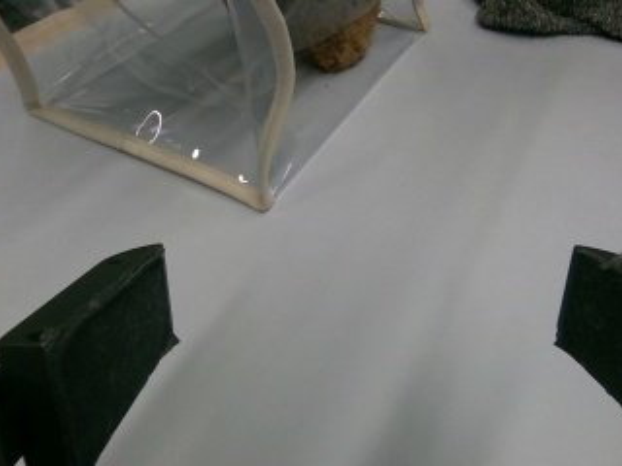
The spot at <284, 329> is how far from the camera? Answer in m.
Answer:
Around 0.199 m
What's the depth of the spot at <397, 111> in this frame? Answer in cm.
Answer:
Around 29.8 cm
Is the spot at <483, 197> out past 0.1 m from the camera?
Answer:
Yes
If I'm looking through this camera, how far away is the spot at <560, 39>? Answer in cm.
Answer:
Around 35.3 cm
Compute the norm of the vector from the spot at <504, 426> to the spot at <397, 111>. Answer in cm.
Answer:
Around 21.1 cm
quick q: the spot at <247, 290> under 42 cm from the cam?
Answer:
Yes
